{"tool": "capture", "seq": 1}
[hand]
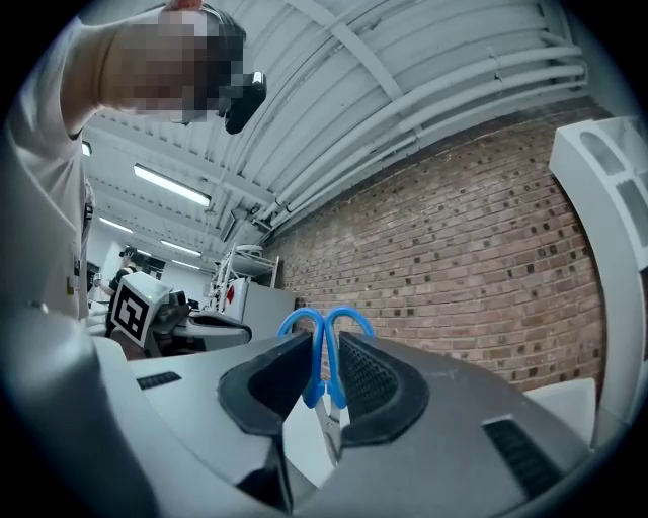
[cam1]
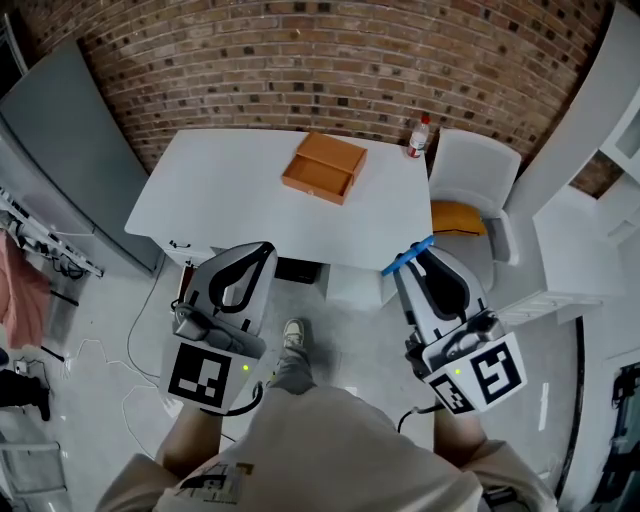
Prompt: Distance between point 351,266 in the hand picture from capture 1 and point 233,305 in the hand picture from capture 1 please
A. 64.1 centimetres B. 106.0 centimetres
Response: B

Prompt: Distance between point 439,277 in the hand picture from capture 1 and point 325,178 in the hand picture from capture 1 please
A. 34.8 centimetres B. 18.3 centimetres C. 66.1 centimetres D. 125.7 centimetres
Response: D

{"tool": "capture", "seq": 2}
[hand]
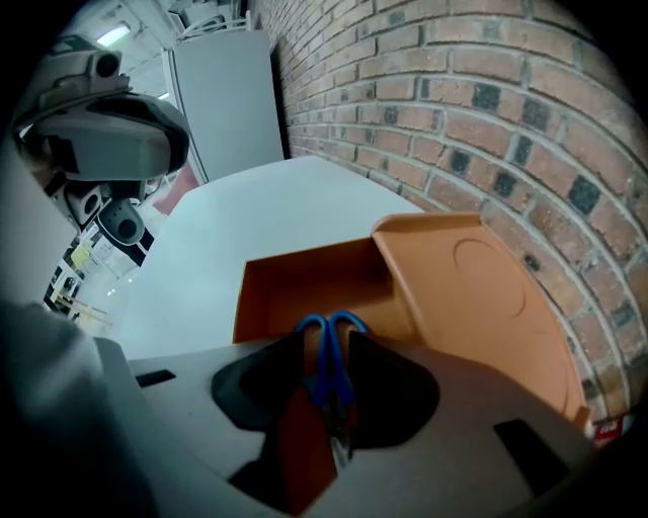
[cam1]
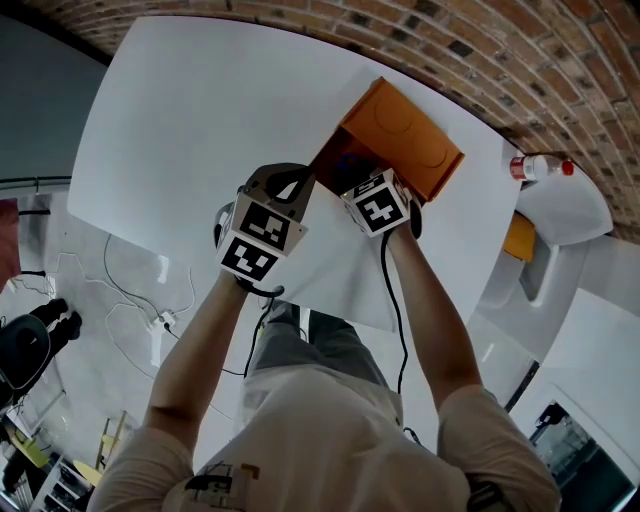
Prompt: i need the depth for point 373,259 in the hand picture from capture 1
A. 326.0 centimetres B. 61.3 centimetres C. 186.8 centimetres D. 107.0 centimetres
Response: D

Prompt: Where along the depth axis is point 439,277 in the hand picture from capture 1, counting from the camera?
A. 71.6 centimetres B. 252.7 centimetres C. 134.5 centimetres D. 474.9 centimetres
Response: A

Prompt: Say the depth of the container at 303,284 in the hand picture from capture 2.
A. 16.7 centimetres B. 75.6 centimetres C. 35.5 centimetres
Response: A

